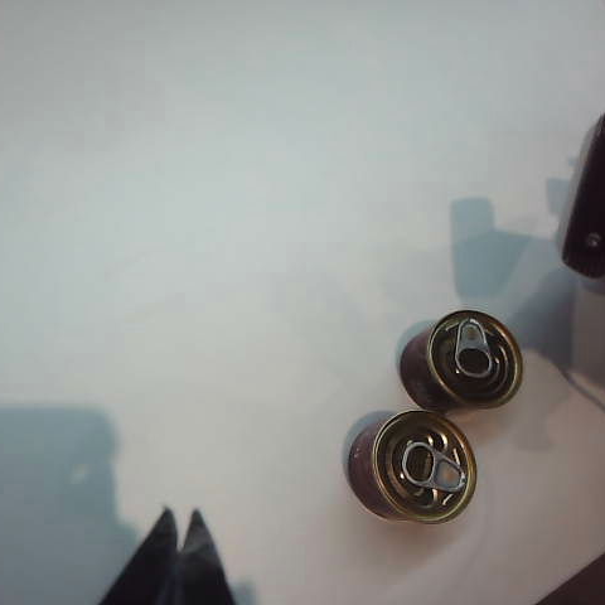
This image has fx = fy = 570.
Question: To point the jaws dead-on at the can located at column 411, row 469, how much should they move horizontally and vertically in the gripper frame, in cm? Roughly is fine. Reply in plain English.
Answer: Go 9 centimeters right and 13 centimeters down.

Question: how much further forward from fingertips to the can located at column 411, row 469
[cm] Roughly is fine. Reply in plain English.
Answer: Still 14 centimeters.

